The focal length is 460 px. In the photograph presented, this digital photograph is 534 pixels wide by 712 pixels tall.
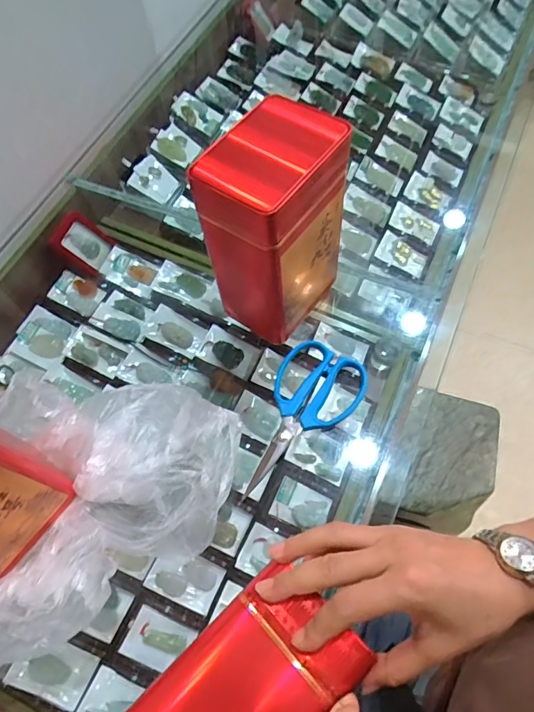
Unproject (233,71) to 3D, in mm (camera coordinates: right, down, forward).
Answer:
(-62, -523, 871)

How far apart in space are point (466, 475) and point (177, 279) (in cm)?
73.5

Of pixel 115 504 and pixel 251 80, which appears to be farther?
pixel 251 80

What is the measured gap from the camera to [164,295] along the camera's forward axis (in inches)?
26.91

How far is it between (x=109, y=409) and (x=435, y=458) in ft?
2.527

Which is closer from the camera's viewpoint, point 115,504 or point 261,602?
point 261,602

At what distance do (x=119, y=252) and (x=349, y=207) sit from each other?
374 mm

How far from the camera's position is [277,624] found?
0.973 feet

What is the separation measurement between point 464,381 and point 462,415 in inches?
15.63

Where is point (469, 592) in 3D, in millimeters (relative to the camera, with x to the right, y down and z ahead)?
(122, 143, 273)

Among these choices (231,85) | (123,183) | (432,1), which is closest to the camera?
(123,183)

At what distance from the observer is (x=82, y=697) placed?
1.573 ft

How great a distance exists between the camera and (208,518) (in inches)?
17.32

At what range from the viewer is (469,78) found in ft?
2.971

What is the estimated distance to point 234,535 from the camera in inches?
21.73

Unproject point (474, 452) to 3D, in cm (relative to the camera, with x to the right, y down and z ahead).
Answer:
(45.6, 21.2, 100.9)

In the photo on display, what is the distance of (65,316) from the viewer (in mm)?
672

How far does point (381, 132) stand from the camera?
2.766 ft

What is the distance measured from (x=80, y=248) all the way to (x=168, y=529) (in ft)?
1.466

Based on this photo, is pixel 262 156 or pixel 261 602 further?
pixel 262 156

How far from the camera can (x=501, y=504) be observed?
4.183 ft

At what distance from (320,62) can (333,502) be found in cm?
78.6

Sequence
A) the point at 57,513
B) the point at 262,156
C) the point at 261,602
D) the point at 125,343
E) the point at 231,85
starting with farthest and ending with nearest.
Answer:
the point at 231,85, the point at 125,343, the point at 57,513, the point at 262,156, the point at 261,602
